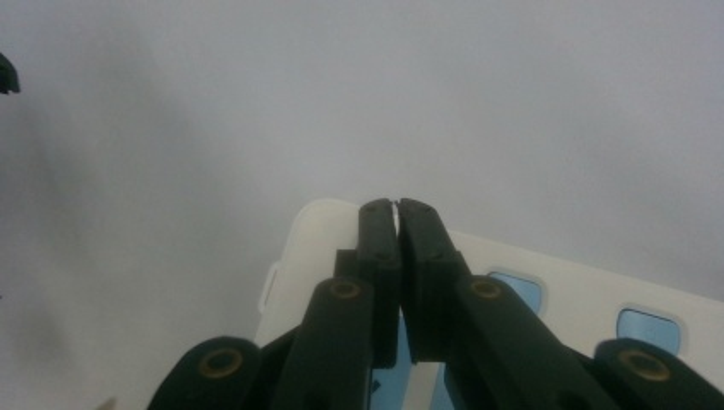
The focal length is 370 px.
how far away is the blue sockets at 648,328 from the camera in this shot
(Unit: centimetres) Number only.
11.4

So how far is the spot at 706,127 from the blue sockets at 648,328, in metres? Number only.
0.105

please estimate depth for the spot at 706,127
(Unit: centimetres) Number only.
16.0

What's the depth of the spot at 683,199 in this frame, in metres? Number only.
0.153

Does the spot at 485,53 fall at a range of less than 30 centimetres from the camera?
yes

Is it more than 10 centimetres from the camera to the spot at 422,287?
no

